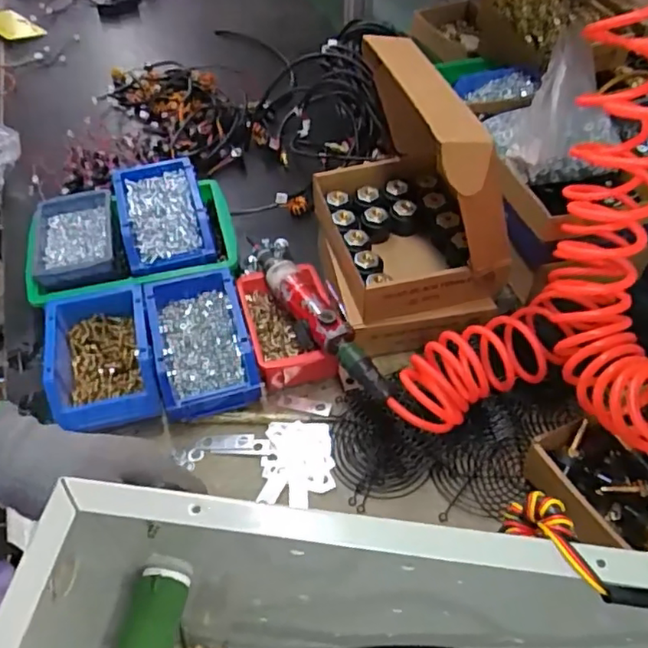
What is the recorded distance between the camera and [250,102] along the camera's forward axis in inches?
40.88

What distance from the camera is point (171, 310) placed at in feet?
2.289

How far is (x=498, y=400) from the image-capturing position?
62.2 cm

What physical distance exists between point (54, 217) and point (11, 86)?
51.6cm

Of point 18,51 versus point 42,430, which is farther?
point 18,51

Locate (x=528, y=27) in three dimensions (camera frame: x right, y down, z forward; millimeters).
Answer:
(338, -492, 984)

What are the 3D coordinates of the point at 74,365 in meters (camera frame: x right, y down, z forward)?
(-0.281, 0.047, 0.668)

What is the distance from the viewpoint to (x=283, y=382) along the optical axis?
2.245ft

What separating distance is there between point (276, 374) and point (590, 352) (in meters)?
0.331

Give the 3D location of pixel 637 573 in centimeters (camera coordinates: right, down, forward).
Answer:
(12.3, 9.8, 23.3)

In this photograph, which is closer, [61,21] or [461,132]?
[461,132]

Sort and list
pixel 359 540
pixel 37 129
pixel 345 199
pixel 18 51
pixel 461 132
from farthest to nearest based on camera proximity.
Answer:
pixel 18 51 → pixel 37 129 → pixel 345 199 → pixel 461 132 → pixel 359 540

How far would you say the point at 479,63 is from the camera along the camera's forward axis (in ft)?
3.246

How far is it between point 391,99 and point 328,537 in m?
0.577

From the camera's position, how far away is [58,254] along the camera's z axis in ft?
2.389

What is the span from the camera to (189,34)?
4.328 feet

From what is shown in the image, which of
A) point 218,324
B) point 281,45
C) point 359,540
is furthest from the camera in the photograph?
point 281,45

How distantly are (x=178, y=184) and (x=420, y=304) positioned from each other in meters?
0.341

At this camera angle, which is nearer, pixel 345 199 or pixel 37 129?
pixel 345 199

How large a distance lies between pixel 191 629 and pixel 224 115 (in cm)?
77.0

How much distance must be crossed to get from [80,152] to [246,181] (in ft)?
0.863

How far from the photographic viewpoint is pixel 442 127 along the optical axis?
518mm

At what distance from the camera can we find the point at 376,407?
2.094 ft
